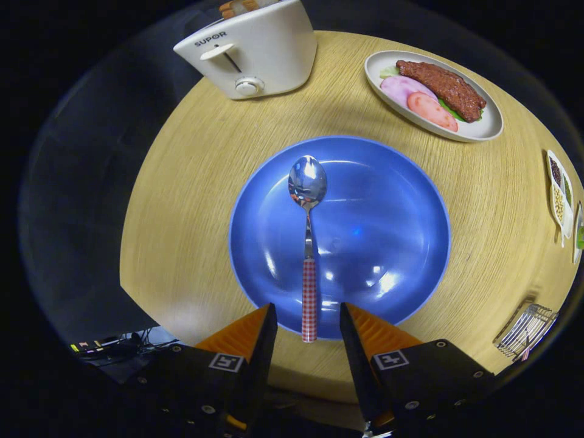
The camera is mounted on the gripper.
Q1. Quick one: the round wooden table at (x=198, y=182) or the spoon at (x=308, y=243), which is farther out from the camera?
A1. the round wooden table

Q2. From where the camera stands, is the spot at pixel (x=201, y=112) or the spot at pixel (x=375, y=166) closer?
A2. the spot at pixel (x=375, y=166)

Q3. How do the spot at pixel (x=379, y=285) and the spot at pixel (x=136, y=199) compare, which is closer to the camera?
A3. the spot at pixel (x=379, y=285)

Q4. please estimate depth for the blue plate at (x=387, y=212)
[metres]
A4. 0.166 meters

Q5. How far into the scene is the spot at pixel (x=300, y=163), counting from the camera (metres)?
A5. 0.181 meters

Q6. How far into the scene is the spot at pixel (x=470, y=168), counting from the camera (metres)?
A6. 0.152 meters

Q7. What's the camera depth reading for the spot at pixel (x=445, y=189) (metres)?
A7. 0.161 meters

